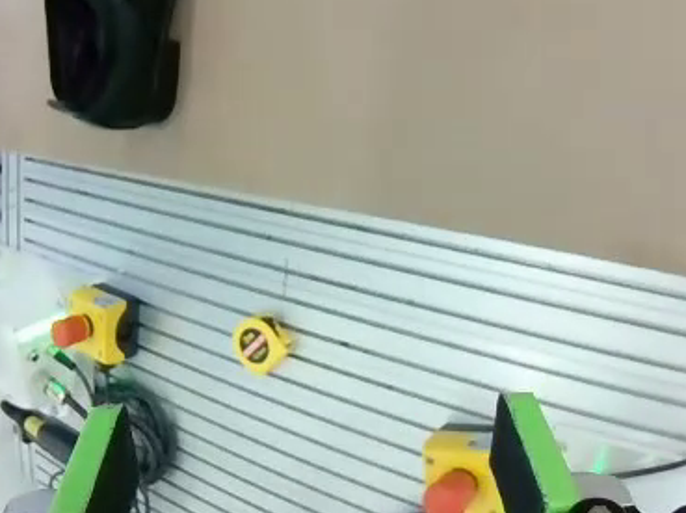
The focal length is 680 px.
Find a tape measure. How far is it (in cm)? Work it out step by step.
Pixel: (259, 339)
Edges: (244, 322), (277, 365)
Size in the image = sqrt((277 - 244)^2 + (365 - 322)^2) = 54 px
Real size ≈ 5.7 cm
Depth = focal length * real size / size in the image = 680 * 5.7 / 54 = 71.8 cm
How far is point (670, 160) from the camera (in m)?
0.360
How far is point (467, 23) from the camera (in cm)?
41.6
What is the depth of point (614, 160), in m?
0.379
